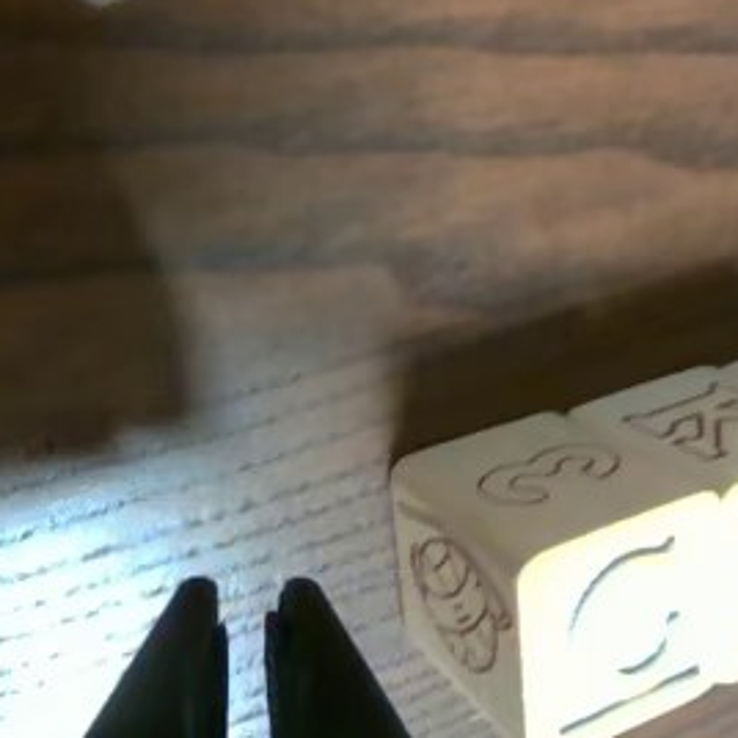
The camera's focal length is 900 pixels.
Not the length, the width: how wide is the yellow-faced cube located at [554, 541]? 1.6 inches
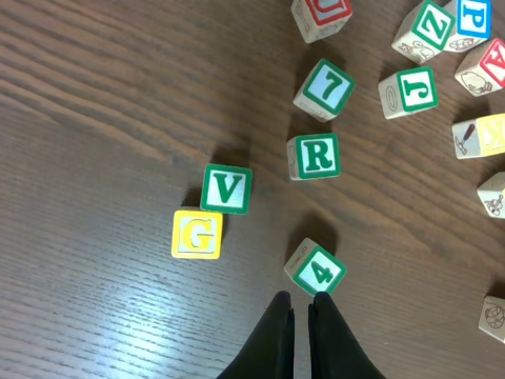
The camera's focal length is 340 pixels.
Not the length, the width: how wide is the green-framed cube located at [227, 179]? 1.2 inches
